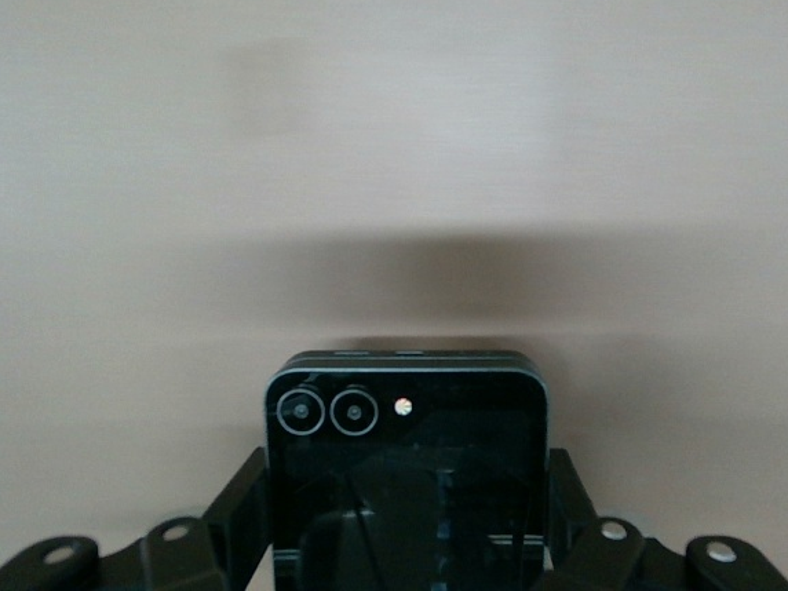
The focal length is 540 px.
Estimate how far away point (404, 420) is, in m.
0.130
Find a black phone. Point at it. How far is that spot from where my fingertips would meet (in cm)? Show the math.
Where the fingertips would meet: at (410, 468), depth: about 16.4 cm
Black phone: at (407, 456), depth: about 13.1 cm
Forward = object depth - fingertip depth = 13.1 - 16.4 = -3.3 cm
Right of the fingertips: about 0.1 cm
Down from the fingertips: about -1.6 cm
Straight-line distance = sqrt(forward^2 + right^2 + down^2) = sqrt((-3.3)^2 + 0.1^2 + (-1.6)^2) = 3.7 cm
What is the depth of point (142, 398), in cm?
18.9
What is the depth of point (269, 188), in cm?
17.6
